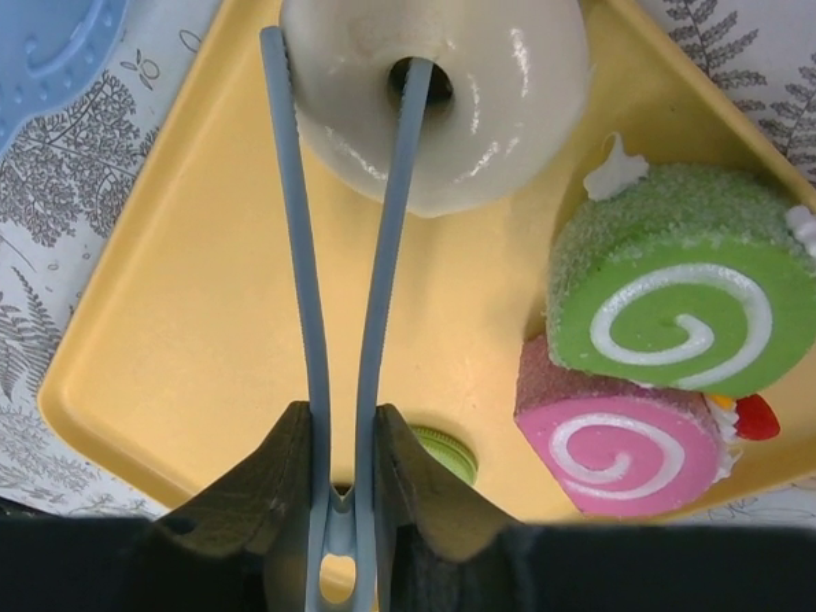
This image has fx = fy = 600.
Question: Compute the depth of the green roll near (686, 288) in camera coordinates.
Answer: About 13.2 cm from the camera.

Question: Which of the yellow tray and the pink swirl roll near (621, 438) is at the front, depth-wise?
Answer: The pink swirl roll is in front.

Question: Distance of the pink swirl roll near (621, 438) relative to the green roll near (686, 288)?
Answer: Best guess: 5.3 cm.

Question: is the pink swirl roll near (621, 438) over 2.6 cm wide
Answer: yes

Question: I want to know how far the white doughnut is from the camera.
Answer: The white doughnut sits about 11.3 cm away.

